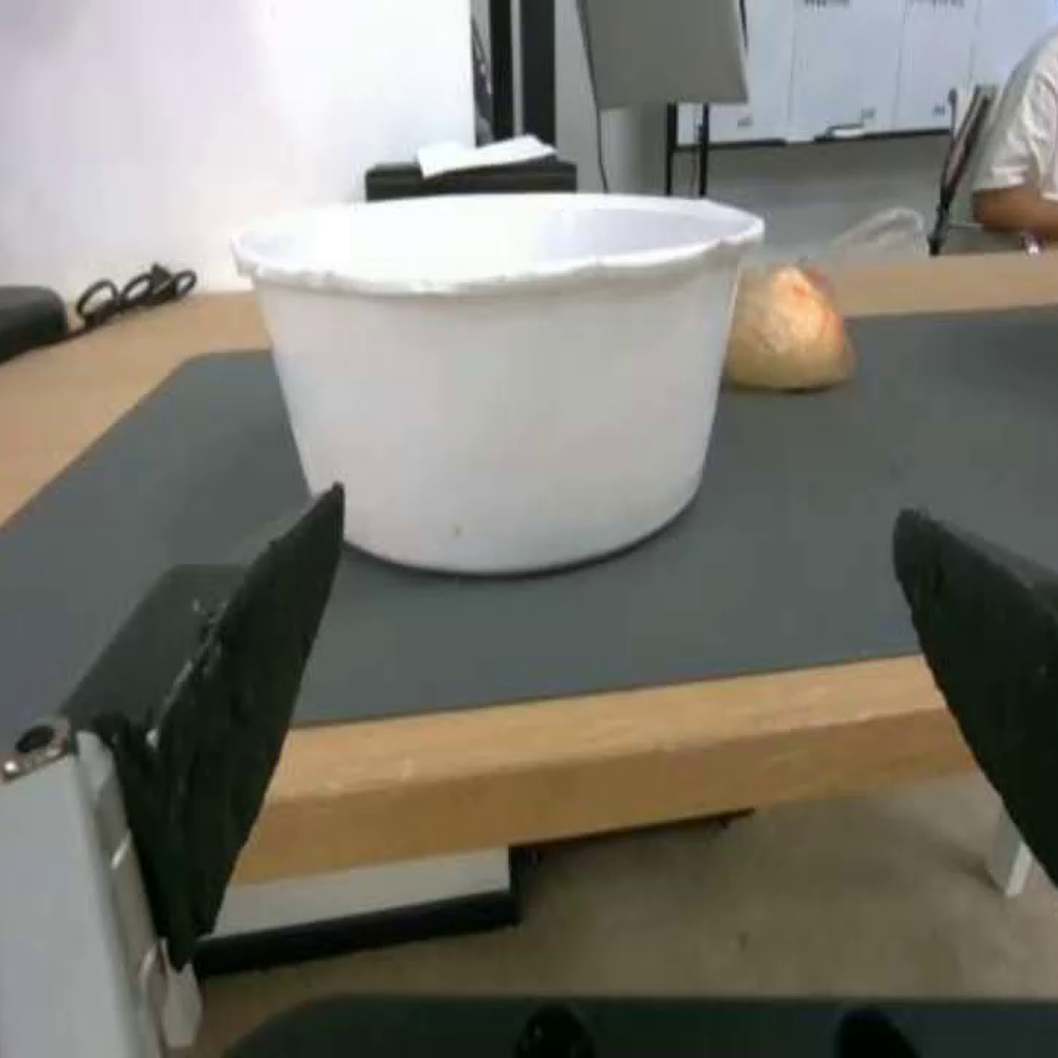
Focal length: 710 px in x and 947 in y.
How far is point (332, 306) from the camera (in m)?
0.247
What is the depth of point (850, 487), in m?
0.360
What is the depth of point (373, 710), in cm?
24.0
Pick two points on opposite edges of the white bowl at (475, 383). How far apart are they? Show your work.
Actual size ≈ 18.2 cm
Edges: (281, 383), (719, 383)
Apparent size = 719 − 281 = 438 px
